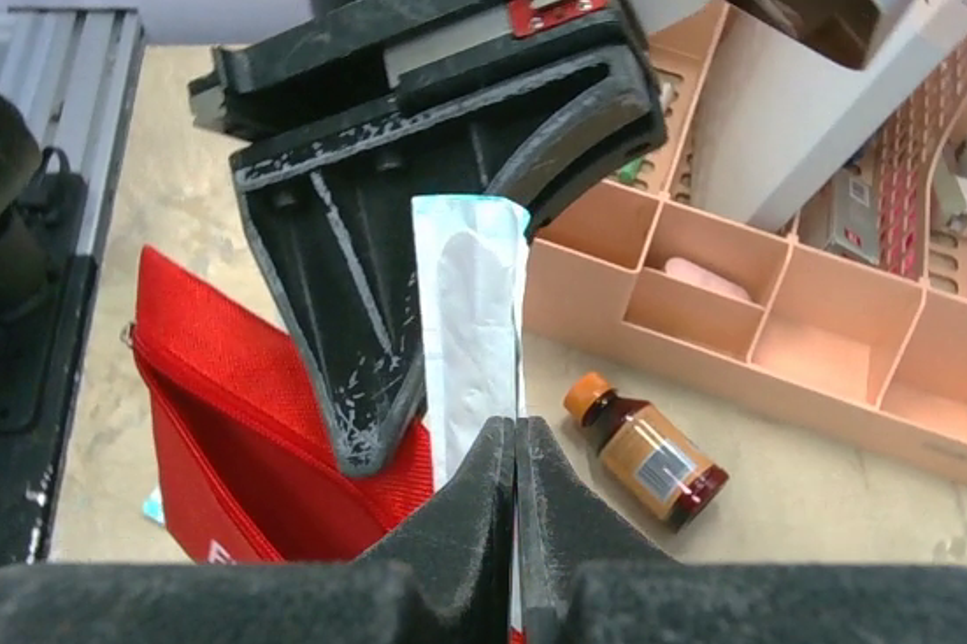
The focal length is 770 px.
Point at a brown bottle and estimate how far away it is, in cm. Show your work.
Location: (650, 455)
Endpoints: (572, 386), (703, 506)
Size in pixels = sqrt((703 - 572)^2 + (506 - 386)^2) = 178 px
Physical size ≈ 9.8 cm
Depth = focal length * physical size / size in pixels = 770 * 9.8 / 178 = 42.4 cm
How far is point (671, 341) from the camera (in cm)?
45.6
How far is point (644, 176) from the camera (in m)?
0.58
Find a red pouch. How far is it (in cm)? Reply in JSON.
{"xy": [264, 506], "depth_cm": 21.4}
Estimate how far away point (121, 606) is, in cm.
3.4
